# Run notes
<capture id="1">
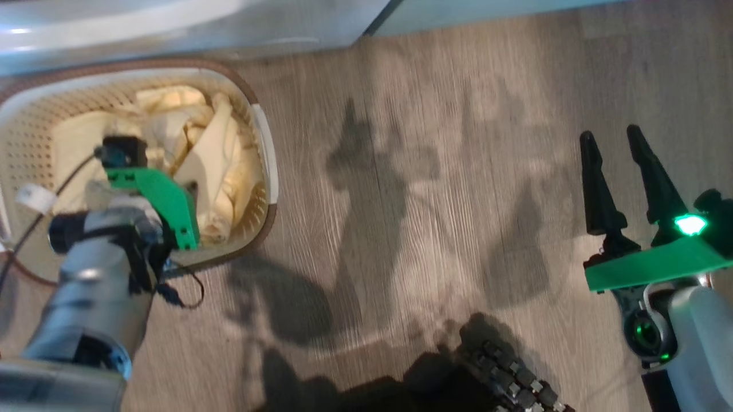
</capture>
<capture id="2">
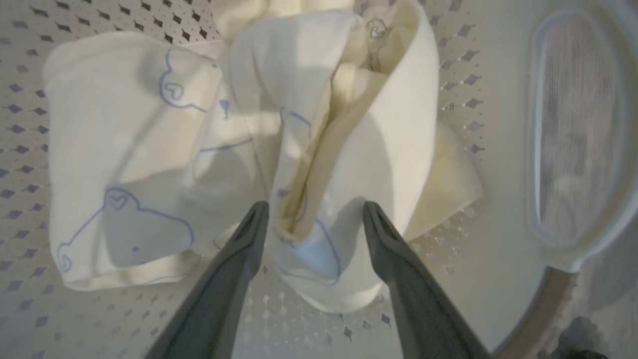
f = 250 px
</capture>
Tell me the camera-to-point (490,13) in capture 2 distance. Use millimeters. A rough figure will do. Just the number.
244
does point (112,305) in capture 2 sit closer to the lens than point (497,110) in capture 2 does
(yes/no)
Yes.
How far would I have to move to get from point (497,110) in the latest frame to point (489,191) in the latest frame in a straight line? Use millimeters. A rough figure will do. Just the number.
95
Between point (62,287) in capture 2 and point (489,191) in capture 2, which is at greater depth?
point (489,191) in capture 2
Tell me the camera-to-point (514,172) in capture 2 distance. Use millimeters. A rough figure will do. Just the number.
291
